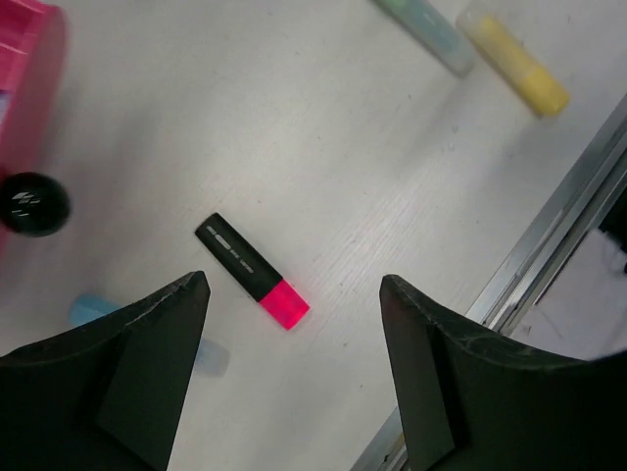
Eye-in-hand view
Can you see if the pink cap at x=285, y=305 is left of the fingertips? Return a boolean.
True
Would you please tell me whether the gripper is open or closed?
The gripper is open.
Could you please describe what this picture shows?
Two dark gripper fingers reach over a pale surface where several small stick-shaped items are scattered, with a pink object at the left and a metal edge at the right.
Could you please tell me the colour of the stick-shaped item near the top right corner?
It is yellow.
